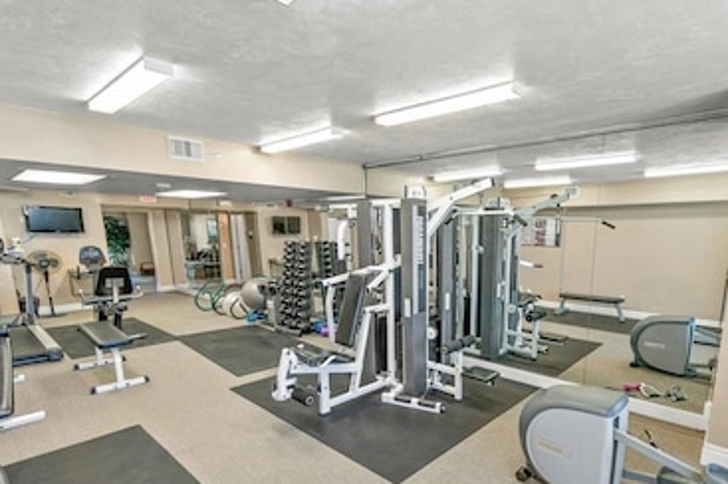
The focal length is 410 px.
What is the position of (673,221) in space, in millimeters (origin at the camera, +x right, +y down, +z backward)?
(3242, -209, -3738)

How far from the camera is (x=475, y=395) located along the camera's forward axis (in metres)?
3.68

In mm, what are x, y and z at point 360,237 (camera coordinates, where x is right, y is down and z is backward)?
(45, 13, -4167)

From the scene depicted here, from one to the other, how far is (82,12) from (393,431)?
302 cm

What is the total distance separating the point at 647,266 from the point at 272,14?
395 centimetres

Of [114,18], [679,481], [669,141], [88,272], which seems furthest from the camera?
[88,272]

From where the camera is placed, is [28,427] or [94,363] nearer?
[28,427]

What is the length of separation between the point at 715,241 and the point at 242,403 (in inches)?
181

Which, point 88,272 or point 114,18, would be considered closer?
point 114,18

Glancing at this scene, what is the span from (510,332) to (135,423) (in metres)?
3.75

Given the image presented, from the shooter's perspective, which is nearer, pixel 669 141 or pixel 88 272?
pixel 669 141

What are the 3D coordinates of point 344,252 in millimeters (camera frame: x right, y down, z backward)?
(-129, 197, -4812)

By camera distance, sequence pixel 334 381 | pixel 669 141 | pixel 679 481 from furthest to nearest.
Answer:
1. pixel 334 381
2. pixel 669 141
3. pixel 679 481

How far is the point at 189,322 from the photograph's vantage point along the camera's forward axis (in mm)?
7361

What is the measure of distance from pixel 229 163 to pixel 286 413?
118 inches

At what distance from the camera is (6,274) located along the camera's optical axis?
781cm

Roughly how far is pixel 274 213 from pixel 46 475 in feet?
27.3

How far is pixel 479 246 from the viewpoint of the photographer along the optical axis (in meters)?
4.48

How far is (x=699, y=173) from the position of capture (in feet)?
13.3

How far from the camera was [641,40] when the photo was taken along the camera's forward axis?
201cm

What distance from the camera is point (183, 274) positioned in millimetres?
11055

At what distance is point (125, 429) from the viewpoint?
3483mm

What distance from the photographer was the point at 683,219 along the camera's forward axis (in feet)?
12.1
